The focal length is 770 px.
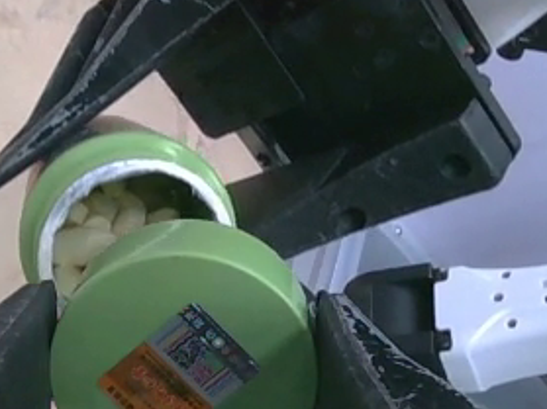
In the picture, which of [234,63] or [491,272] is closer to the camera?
[234,63]

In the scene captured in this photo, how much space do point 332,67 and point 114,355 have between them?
11.3cm

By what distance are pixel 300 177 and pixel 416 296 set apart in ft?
0.908

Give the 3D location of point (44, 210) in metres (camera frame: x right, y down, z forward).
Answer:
(-0.046, 0.001, 0.152)

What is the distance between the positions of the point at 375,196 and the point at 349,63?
0.038m

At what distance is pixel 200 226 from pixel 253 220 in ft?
0.236

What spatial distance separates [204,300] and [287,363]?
1.9cm

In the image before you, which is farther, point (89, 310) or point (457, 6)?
point (457, 6)

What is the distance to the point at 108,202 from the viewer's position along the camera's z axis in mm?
166

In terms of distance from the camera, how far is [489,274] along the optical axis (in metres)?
0.471

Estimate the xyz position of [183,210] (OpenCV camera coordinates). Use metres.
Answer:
(-0.020, 0.001, 0.170)

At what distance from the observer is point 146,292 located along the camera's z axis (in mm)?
133

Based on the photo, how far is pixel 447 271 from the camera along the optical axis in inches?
19.11

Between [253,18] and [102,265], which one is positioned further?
[253,18]

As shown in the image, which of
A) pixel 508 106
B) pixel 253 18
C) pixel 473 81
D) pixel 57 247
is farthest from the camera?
pixel 508 106

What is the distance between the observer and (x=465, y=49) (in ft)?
0.657

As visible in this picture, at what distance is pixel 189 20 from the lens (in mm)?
193

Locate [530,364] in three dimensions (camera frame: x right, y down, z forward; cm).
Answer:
(14.8, 9.3, 45.3)

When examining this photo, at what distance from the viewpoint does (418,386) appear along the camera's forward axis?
0.097 m

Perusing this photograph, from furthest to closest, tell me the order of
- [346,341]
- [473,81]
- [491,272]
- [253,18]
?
[491,272], [253,18], [473,81], [346,341]

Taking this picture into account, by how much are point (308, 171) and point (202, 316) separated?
3.84 inches

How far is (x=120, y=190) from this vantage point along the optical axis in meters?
0.168

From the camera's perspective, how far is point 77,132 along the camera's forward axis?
19.5 cm
